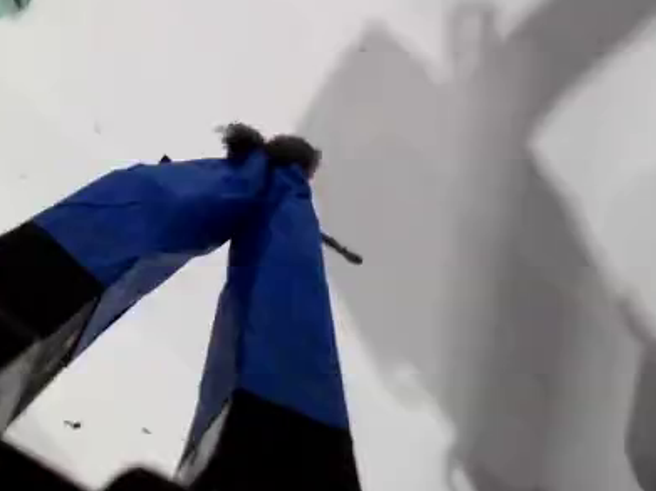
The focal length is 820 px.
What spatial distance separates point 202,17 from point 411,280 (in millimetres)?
100

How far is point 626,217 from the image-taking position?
180mm

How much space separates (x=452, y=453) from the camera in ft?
0.696

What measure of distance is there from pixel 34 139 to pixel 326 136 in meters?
0.134

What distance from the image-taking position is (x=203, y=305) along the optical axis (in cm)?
25.7

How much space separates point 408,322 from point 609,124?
0.225 feet

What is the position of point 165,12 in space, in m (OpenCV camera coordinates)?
(-0.050, -0.072, 0.247)

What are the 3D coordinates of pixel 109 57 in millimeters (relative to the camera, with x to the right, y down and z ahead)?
(-72, -62, 264)

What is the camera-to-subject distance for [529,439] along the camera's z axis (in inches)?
7.85

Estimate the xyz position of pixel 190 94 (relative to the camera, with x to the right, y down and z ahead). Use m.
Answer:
(-0.042, -0.046, 0.246)

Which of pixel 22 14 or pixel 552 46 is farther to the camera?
pixel 22 14

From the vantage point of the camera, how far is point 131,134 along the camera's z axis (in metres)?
0.264

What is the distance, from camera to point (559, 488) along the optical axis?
19.7 centimetres

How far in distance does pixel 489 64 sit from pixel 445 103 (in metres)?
0.014

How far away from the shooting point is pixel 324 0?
0.214m

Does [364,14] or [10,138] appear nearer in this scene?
[364,14]

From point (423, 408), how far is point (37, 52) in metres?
0.184

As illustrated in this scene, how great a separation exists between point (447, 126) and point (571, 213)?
35 mm

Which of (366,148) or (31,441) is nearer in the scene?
(366,148)

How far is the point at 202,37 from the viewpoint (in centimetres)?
24.0

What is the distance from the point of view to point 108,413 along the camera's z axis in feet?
0.979
